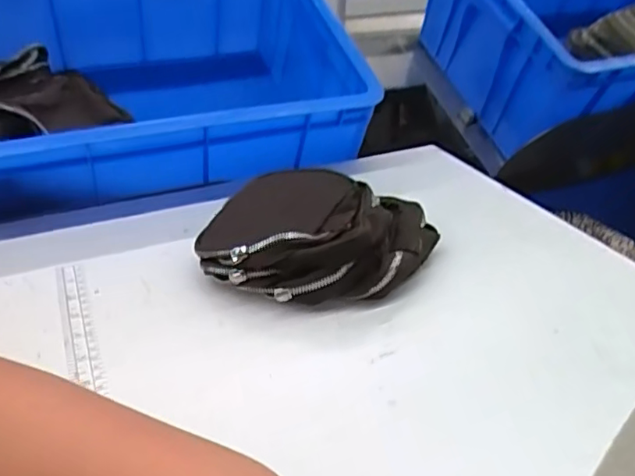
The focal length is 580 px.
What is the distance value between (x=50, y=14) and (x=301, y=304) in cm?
61.9

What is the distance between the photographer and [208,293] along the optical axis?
452 mm

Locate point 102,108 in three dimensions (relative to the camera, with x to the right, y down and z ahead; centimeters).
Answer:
(-23.7, -14.3, 64.1)

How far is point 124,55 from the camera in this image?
93.0cm

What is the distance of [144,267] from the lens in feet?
1.59

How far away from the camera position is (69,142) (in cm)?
52.4

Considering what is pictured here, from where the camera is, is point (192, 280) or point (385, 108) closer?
point (192, 280)

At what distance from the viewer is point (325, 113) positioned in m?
0.62

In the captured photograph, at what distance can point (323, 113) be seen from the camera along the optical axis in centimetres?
62.5

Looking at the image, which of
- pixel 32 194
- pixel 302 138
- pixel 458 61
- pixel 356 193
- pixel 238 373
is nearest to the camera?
pixel 238 373

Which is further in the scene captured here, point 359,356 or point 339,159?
point 339,159

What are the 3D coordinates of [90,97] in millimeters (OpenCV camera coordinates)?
(-248, -154, 634)

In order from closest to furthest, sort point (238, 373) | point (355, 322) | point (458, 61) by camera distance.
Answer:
point (238, 373) → point (355, 322) → point (458, 61)

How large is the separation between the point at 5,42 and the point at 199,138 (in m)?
0.46

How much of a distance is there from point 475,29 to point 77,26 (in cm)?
60.6

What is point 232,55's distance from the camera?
0.91 metres

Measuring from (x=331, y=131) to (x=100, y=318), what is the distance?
0.34 m

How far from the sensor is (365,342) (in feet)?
1.34

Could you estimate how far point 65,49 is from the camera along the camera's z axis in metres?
0.87

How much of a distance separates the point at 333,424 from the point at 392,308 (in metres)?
0.11

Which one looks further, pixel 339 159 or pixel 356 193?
pixel 339 159

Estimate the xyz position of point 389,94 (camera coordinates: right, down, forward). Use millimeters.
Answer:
(124, -248, 999)

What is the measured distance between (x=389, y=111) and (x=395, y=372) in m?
0.71
